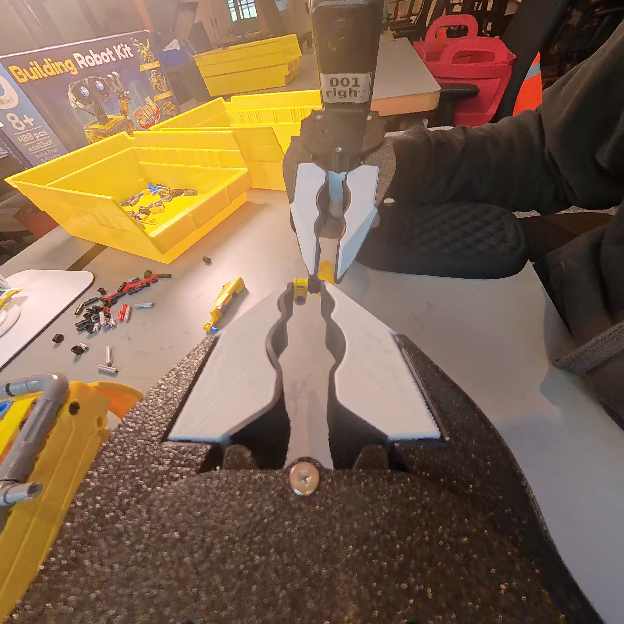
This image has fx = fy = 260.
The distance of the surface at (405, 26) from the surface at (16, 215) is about 423 cm.
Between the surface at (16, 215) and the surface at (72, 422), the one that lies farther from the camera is the surface at (16, 215).
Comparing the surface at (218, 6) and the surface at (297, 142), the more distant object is the surface at (218, 6).
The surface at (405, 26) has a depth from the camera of 296 cm.
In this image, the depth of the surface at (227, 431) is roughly 6 cm.
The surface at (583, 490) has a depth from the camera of 15 cm.
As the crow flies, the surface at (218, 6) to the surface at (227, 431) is 406 cm.
